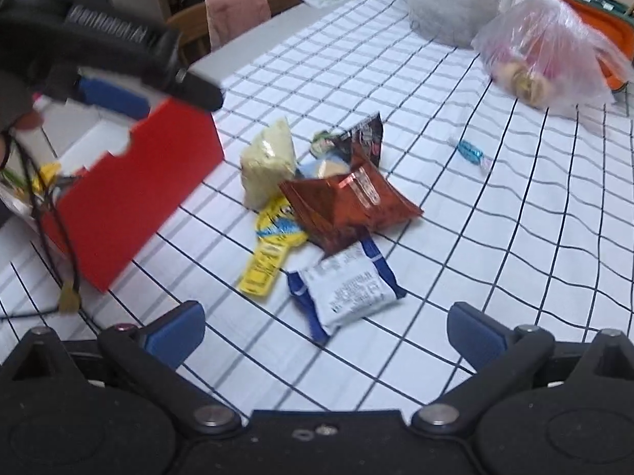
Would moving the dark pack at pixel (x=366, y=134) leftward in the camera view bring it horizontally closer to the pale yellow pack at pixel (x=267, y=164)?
yes

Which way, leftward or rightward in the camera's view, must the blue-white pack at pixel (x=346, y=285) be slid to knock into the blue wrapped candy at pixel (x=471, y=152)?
rightward

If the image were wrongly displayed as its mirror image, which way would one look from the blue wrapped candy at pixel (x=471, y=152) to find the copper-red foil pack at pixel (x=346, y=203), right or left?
right

